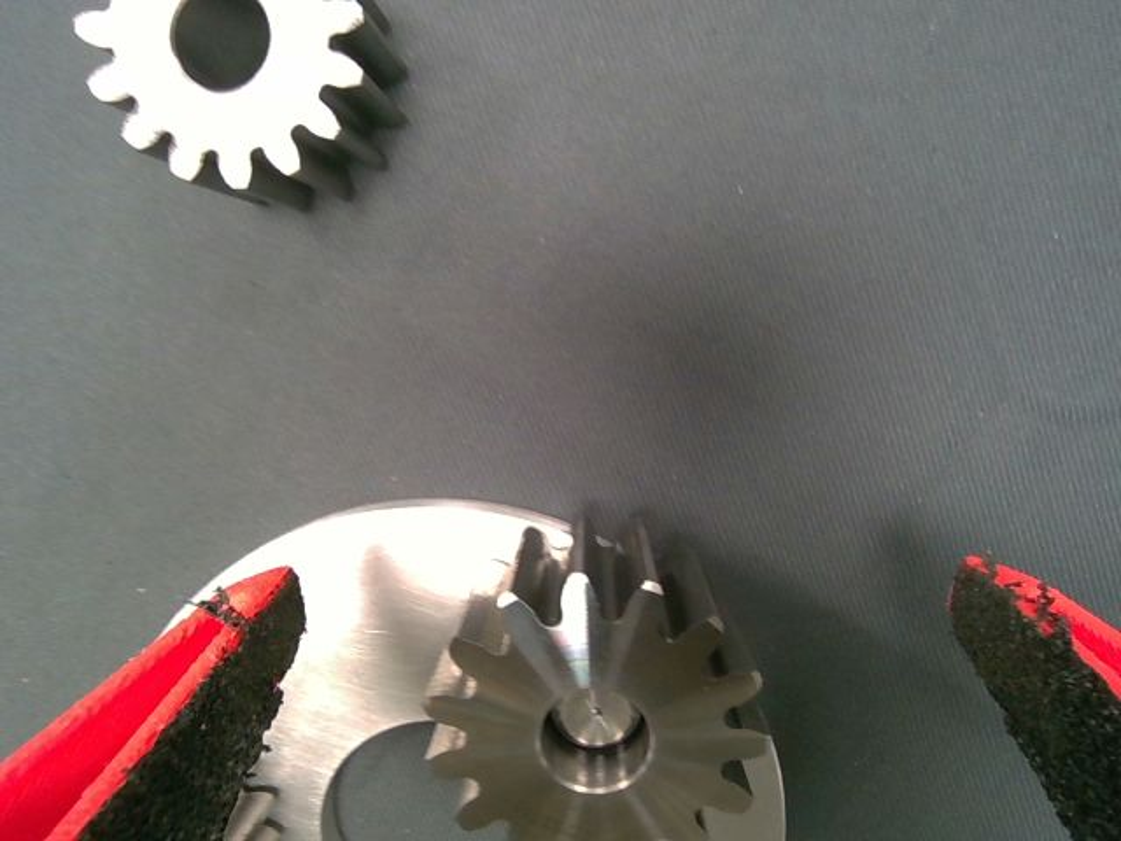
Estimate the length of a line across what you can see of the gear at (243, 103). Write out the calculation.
Real span ≈ 4.2 cm
Opposite edges: (107, 103), (391, 103)
Span in pixels = 391 - 107 = 284 px
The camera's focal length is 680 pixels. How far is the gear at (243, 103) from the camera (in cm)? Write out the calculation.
Distance from the camera = focal length × real span / span in pixels = 680 × 4.2 / 284 = 10.1 cm
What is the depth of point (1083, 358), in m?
0.124
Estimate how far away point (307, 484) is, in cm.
13.2
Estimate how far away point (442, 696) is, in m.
0.096
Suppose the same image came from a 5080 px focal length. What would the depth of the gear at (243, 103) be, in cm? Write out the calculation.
Distance from the camera = focal length × real span / span in pixels = 5080 × 4.2 / 284 = 75.1 cm
